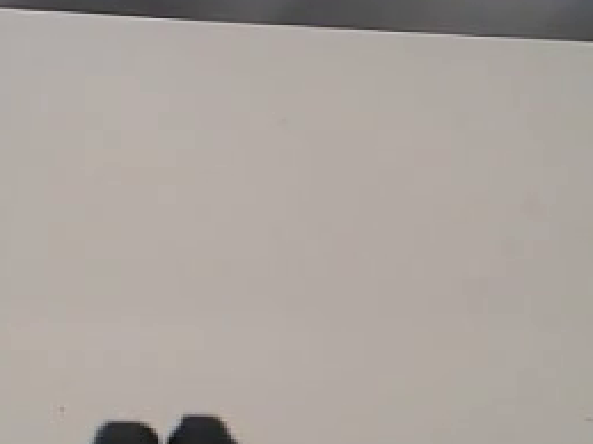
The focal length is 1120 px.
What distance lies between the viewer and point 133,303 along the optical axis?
44.0 centimetres

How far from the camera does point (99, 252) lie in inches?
18.34

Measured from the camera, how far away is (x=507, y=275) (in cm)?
48.8

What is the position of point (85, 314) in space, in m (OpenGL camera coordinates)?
(-0.081, -0.036, -0.429)

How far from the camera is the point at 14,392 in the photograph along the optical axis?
0.387 metres

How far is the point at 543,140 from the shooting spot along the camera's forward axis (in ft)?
1.961

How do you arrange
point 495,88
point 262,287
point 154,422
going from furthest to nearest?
point 495,88 → point 262,287 → point 154,422

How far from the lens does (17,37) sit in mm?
643

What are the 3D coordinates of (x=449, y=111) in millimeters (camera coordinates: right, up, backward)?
(80, 59, -618)

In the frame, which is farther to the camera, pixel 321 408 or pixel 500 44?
pixel 500 44

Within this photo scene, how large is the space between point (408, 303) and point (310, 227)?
6.3 centimetres

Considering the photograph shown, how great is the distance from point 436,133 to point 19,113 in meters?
0.214

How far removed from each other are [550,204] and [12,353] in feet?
0.874

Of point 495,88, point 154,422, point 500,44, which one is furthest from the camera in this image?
point 500,44

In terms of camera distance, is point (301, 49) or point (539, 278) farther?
point (301, 49)

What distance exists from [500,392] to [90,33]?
0.353 meters

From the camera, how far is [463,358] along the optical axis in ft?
1.432

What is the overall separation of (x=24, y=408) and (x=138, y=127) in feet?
0.711

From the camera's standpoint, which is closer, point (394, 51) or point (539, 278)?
point (539, 278)

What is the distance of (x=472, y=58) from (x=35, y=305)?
347 mm

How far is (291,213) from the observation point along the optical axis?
50.9 centimetres

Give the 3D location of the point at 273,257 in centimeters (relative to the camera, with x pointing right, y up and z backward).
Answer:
(-1.0, -1.5, -47.9)

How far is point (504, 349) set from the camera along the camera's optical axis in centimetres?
44.4
